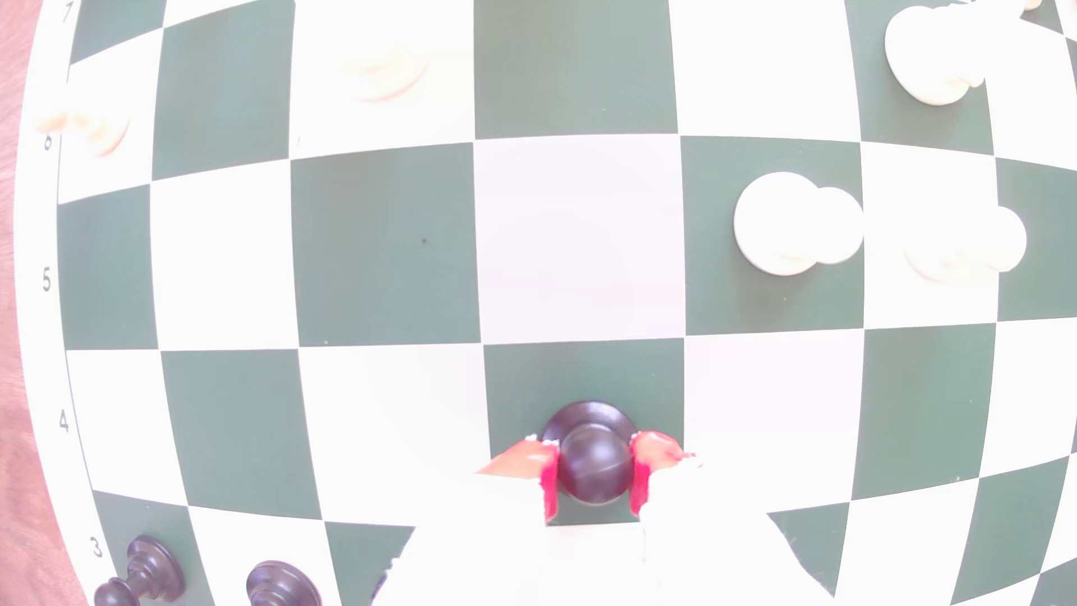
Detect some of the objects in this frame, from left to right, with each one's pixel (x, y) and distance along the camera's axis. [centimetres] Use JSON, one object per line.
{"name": "white chess pawn", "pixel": [102, 123], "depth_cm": 11.3}
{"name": "green white chessboard", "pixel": [253, 327], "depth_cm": 12.7}
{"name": "white chess pawn", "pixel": [374, 50], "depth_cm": 11.2}
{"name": "white chess pawn", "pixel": [785, 224], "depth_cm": 11.3}
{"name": "white chess pawn", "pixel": [937, 54], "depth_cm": 10.5}
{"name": "white chess pawn", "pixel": [956, 246], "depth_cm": 11.0}

